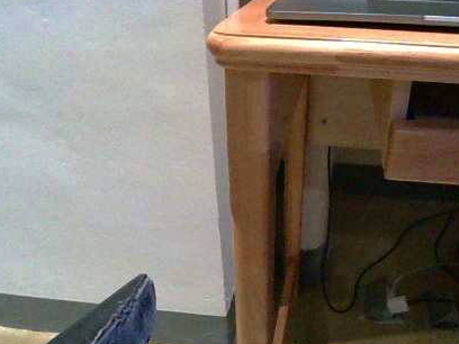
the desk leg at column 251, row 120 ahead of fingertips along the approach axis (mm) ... 269
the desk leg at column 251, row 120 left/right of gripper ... left
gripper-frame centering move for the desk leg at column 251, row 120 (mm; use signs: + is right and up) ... [-41, -56]
